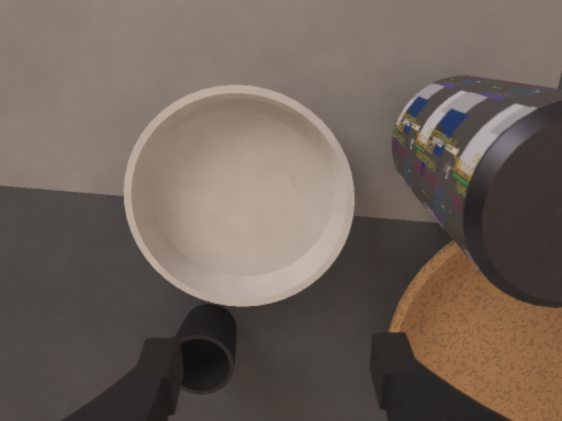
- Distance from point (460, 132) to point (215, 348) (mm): 193
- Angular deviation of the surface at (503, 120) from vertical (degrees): 0
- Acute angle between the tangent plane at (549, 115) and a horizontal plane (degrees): 45
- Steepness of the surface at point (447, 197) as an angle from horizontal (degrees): 90
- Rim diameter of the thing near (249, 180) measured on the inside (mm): 106
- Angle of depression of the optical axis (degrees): 72
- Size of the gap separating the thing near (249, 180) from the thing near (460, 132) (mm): 24
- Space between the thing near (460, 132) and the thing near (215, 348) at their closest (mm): 121
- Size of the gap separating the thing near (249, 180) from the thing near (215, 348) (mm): 13
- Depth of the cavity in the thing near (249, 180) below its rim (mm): 20
